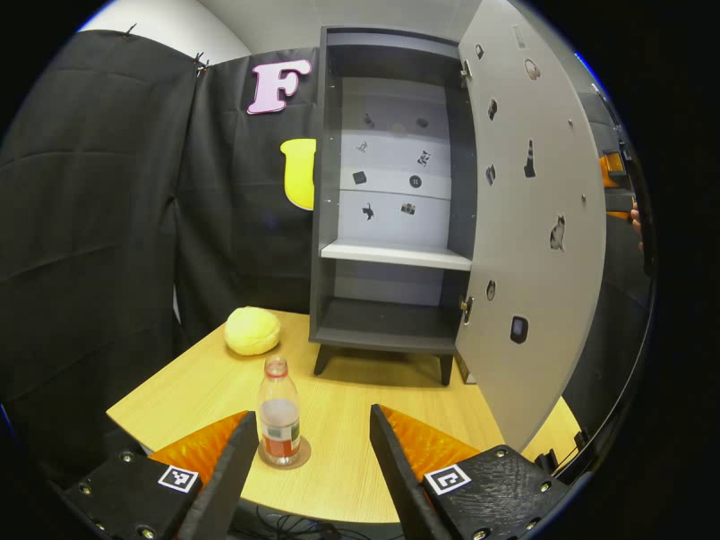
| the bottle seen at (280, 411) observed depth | 35.7 cm. |
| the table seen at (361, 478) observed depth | 35.8 cm. |
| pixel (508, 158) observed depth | 39.7 cm. |
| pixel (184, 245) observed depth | 110.4 cm. |
